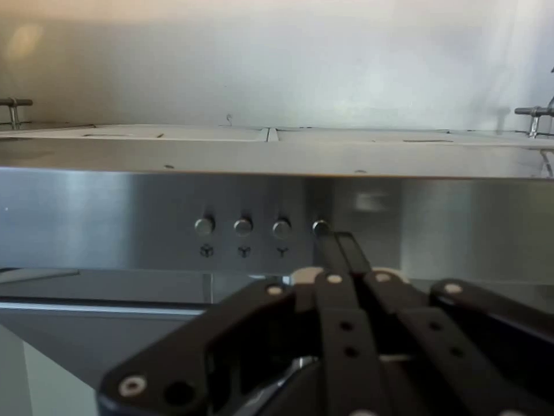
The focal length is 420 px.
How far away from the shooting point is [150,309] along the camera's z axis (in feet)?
0.74

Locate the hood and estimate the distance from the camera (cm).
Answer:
[251, 193], 18.9 cm

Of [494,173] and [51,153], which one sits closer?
[494,173]

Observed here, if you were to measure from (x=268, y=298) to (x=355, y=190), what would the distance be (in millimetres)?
90

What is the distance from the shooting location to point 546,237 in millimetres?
195

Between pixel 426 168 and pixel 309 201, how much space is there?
0.06 metres

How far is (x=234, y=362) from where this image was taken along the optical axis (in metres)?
0.10

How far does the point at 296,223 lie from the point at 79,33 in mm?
596

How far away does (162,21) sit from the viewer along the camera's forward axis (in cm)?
62.5

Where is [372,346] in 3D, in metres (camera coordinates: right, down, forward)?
(0.020, 0.029, 0.091)

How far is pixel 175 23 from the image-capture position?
625 millimetres

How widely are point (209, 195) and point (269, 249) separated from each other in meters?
0.04

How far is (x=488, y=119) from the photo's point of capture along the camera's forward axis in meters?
0.65

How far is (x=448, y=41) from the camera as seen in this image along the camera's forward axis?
630mm

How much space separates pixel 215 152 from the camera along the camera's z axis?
0.779ft

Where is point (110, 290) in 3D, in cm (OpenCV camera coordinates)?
(-9.0, 4.5, 22.5)

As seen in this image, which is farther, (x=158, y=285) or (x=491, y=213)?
(x=158, y=285)
